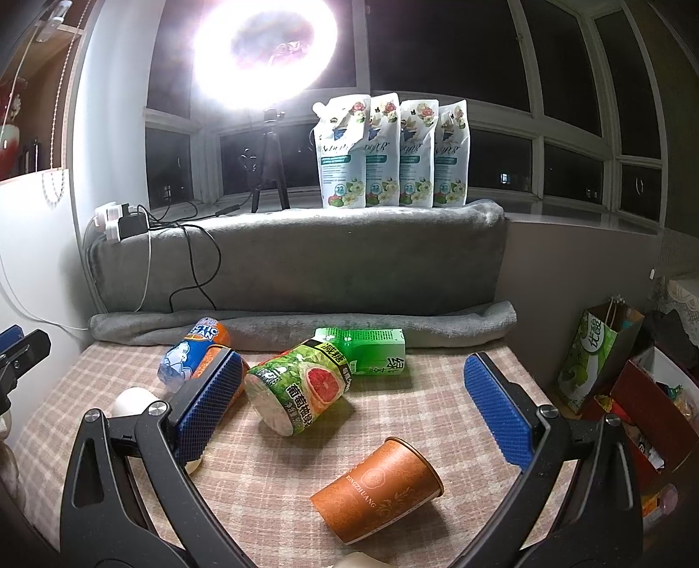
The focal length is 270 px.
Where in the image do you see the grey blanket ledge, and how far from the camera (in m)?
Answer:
column 306, row 262, 0.40 m
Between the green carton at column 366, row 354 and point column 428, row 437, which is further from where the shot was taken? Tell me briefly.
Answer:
My answer is the green carton at column 366, row 354.
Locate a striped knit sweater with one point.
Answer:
The camera can't see the striped knit sweater from here.
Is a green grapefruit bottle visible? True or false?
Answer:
true
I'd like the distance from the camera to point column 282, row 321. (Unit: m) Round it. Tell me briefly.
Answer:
That's 0.39 m.
